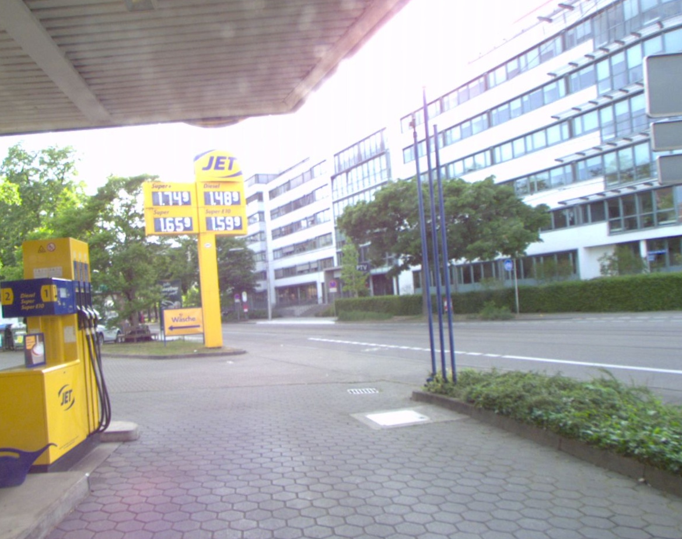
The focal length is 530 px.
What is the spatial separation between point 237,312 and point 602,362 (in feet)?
219

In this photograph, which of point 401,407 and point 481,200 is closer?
point 401,407

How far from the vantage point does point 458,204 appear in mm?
32283

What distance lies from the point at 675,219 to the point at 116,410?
3852cm

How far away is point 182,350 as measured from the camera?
20517mm

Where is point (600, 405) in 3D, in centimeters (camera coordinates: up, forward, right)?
(-144, 605, 265)

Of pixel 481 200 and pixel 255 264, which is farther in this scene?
pixel 255 264

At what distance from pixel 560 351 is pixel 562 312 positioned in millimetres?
18060

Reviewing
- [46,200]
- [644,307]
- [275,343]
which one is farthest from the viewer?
[46,200]

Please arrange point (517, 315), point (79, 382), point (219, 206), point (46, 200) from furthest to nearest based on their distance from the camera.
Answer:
point (46, 200) → point (517, 315) → point (219, 206) → point (79, 382)

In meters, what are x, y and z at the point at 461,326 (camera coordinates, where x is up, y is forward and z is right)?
(-2.95, 28.20, 5.82)

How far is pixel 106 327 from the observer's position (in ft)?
91.8

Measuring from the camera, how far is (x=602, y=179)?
39499 millimetres

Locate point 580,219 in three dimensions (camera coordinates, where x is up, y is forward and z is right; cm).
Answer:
(340, 4094, 1624)

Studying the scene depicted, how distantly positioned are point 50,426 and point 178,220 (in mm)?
16278

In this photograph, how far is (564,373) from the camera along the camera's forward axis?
40.9 feet

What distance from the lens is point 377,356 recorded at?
17.8 metres

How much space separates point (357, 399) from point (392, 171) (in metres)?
49.8

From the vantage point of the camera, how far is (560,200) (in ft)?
138

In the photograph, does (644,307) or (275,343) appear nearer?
(275,343)

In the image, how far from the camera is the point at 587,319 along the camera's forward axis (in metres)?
27.5

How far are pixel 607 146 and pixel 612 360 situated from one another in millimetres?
29559

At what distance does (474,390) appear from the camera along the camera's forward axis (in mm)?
7968
